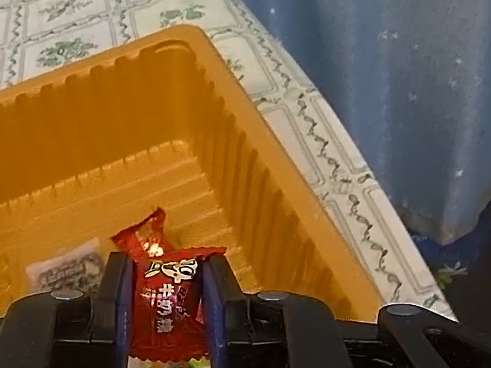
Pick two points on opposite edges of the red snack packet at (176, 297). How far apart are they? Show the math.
Physical size ≈ 2.5 cm
Edge pixels: (174, 361), (178, 250)
Size in pixels = √((178 − 174)² + (361 − 250)²) = 111 px
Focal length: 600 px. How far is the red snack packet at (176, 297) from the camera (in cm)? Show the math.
Distance = focal length × physical size / size in pixels = 600 × 2.5 / 111 = 13.5 cm
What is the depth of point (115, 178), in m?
0.36
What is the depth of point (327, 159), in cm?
33.2
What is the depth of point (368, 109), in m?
0.92
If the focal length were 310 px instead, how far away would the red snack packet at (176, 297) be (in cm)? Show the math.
Distance = focal length × physical size / size in pixels = 310 × 2.5 / 111 = 7.0 cm
